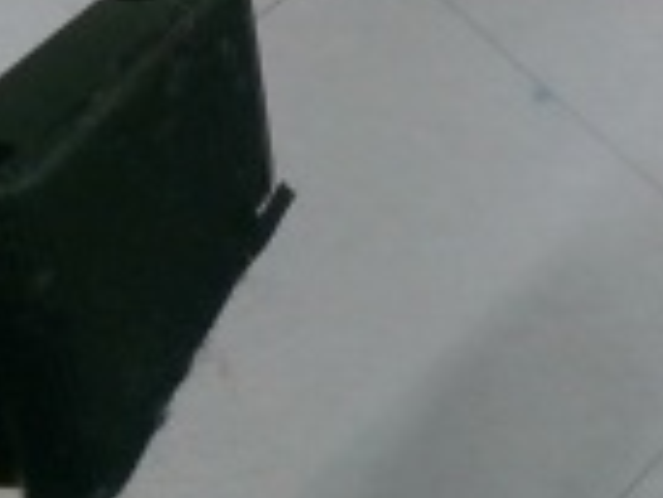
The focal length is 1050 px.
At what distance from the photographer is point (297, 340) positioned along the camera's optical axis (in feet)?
0.49

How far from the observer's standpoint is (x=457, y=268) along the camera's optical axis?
0.15 m

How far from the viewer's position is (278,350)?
5.93 inches

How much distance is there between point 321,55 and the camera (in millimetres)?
167

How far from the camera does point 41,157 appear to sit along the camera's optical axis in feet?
0.25

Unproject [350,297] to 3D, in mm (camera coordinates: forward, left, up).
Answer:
(151, -3, -7)

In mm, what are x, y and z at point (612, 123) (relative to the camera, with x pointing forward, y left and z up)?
(153, -42, 19)

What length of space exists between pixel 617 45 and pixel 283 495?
0.265ft

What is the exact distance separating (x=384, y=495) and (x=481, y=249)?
3.5 centimetres

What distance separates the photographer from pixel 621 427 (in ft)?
0.45

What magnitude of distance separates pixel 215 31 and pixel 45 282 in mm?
29

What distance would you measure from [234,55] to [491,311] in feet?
0.20

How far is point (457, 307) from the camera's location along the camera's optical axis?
148mm

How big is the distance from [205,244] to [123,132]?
0.02 metres

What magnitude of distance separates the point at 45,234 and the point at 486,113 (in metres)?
0.09

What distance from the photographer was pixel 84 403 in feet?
0.27

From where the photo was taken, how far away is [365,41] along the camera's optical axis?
16.7cm

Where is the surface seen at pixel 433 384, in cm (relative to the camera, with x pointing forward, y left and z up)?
(14.4, -1.4, -1.8)
